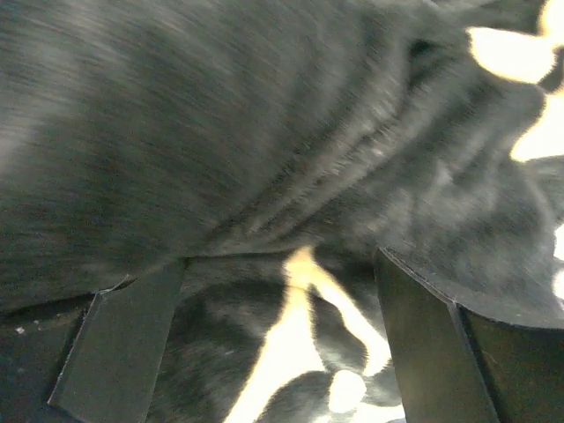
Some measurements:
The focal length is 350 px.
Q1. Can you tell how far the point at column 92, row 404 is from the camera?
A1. around 8.1 cm

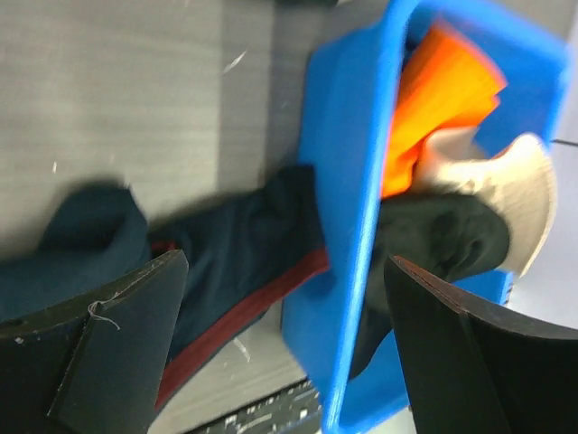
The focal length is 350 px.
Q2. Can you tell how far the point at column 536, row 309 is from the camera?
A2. around 79.3 cm

